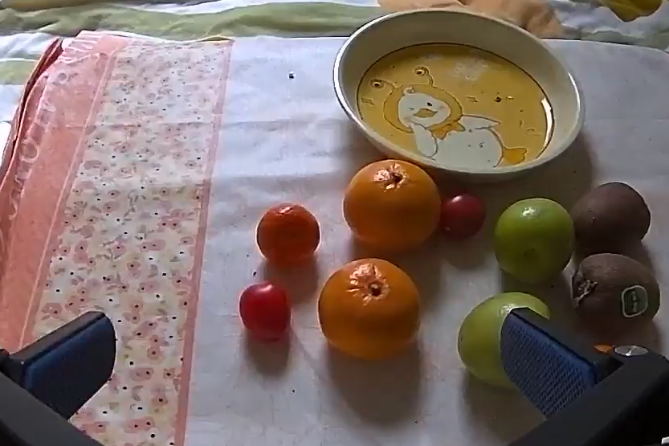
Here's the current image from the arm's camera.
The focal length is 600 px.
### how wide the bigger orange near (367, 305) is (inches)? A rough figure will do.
2 inches

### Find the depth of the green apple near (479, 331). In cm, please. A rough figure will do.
31 centimetres

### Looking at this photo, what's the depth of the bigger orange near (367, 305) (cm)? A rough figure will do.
31 centimetres

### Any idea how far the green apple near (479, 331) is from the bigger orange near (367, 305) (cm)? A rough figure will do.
6 centimetres

